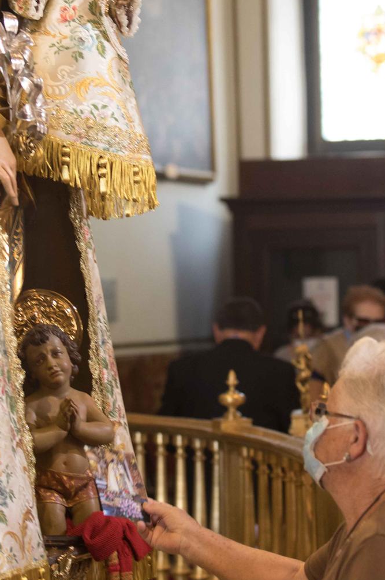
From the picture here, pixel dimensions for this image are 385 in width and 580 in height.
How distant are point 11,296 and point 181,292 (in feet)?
24.3

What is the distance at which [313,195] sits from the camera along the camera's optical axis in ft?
39.1

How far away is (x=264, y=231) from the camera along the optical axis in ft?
39.7

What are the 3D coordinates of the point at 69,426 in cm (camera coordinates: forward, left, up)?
(399, 36, -40)

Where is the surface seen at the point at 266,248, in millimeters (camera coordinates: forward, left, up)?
(12084, -665, 372)

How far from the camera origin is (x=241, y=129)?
12263mm

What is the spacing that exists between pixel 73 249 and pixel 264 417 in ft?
10.4

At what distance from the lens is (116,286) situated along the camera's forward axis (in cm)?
1012

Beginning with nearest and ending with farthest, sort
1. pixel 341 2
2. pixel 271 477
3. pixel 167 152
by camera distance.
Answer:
pixel 271 477 → pixel 167 152 → pixel 341 2

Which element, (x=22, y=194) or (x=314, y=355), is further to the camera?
(x=314, y=355)

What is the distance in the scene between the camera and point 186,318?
11.3 metres

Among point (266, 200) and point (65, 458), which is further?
point (266, 200)

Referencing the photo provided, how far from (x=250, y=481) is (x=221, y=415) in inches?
76.2

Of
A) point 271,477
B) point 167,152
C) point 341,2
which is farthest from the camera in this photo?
point 341,2

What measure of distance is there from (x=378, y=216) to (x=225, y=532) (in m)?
6.38

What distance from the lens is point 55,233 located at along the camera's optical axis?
4.25 meters

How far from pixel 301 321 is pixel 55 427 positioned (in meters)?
4.98

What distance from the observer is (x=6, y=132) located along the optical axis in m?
3.69

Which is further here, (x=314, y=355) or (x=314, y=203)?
(x=314, y=203)

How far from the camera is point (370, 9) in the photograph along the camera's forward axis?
42.9 feet

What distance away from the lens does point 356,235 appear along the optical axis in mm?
11894

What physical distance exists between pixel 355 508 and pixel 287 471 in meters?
2.60

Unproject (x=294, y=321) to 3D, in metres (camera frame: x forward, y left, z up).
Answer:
(8.87, -0.66, -0.21)
